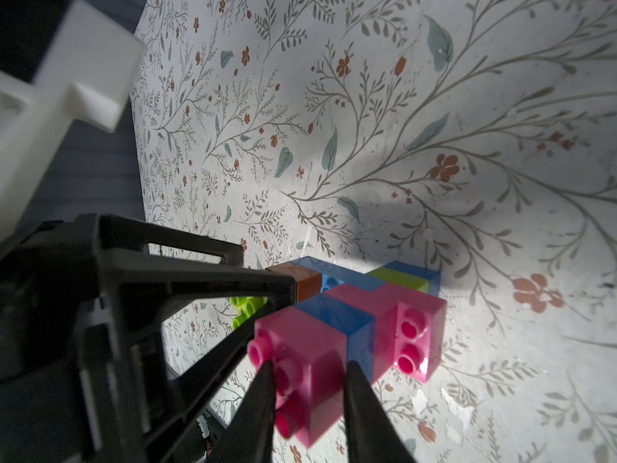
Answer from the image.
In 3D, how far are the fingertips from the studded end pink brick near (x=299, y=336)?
0.016 m
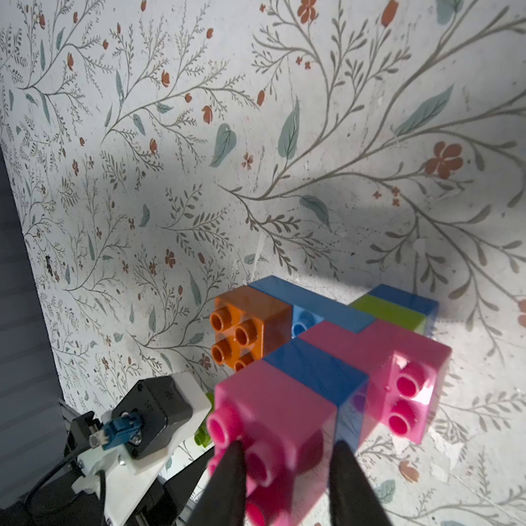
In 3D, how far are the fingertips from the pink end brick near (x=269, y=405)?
0.017 m
